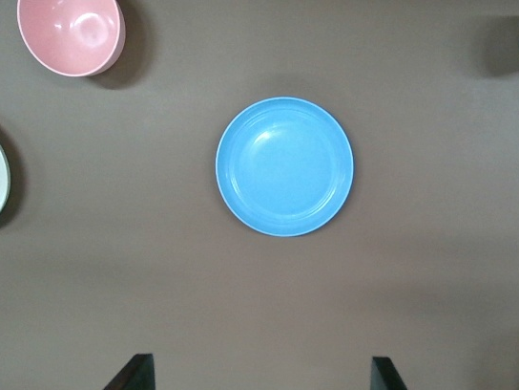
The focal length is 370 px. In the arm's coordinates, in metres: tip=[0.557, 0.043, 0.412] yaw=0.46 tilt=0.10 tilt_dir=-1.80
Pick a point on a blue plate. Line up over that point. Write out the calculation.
Blue plate: at (284, 162)
Going straight down, the gripper lands at: (296, 220)
Gap right in the picture ≈ -0.017 m
Gap up in the picture ≈ 0.087 m
Picture right, in the arm's axes = (cos(yaw), sin(yaw)) = (cos(0.46), sin(0.46)) = (0.896, 0.444)
Picture up, in the arm's axes = (-sin(yaw), cos(yaw)) = (-0.444, 0.896)
Move = gap right × picture right + gap up × picture up = -0.017 × (0.896, 0.444) + 0.087 × (-0.444, 0.896) = (-0.054, 0.070) m
Target = tip + move = (0.557, 0.043) + (-0.054, 0.070) = (0.503, 0.113) m
Length of the move = √((-0.054)² + 0.070²) = 0.088 m
Lined up before the move (within 0.02 m)? 0.088 ≥ 0.02, so no
